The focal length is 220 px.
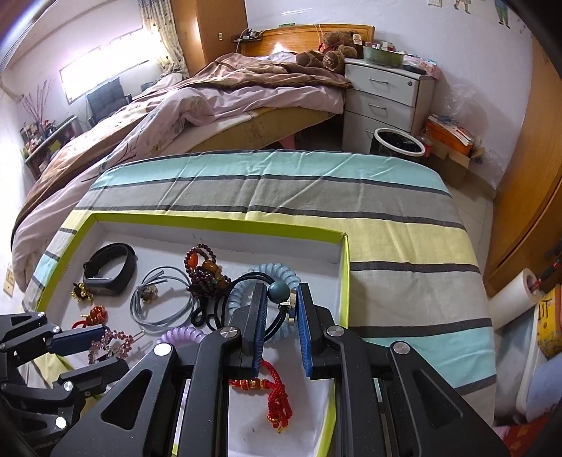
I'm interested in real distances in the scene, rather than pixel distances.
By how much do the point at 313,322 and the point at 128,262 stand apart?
6.50 inches

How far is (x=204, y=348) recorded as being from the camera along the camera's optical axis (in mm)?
67

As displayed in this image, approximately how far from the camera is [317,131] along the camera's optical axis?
1.319 meters

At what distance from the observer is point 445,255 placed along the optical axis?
0.482 feet

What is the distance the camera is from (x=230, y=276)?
0.155 metres

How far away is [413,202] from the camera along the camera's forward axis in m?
0.189

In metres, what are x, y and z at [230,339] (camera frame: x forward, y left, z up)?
(0.074, 0.018, -0.039)

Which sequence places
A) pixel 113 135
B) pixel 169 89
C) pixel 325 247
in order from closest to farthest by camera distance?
1. pixel 325 247
2. pixel 113 135
3. pixel 169 89

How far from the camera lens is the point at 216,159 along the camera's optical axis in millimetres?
266

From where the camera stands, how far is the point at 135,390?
0.045m

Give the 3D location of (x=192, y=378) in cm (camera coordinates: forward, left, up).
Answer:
(5.3, 2.8, -4.5)

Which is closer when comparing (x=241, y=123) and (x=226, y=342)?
(x=226, y=342)

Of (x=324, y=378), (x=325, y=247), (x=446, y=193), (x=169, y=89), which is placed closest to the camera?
(x=324, y=378)

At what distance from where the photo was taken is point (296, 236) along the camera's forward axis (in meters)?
0.145

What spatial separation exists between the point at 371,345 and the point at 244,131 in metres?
0.833

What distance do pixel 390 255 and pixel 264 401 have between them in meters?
0.138

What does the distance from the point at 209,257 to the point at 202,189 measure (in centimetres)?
10.4

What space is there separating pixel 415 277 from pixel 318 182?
13.2cm

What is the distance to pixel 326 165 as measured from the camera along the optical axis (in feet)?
0.767

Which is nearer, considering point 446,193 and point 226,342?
point 226,342

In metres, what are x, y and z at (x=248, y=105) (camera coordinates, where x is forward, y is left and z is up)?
(0.727, 0.120, 0.509)

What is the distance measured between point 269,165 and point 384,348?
222 mm

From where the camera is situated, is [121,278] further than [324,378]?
Yes
